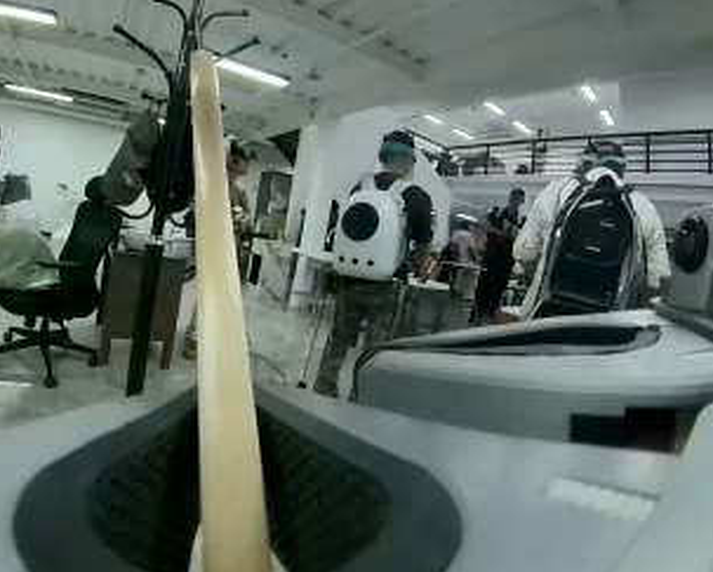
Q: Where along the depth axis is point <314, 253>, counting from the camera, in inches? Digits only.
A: 183.1
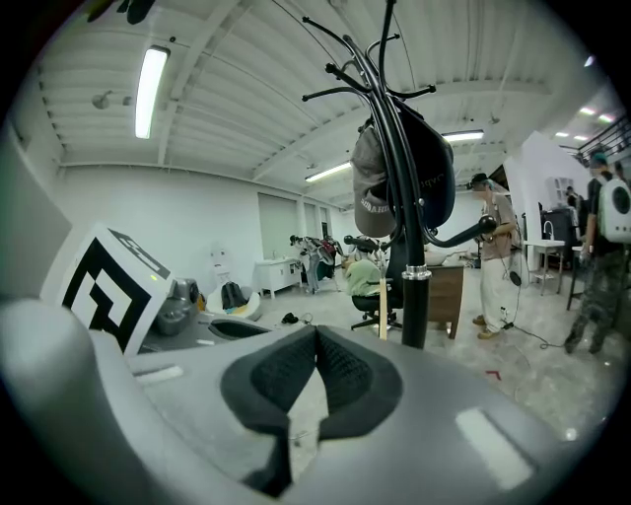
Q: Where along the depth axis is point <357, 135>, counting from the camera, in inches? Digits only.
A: 90.7
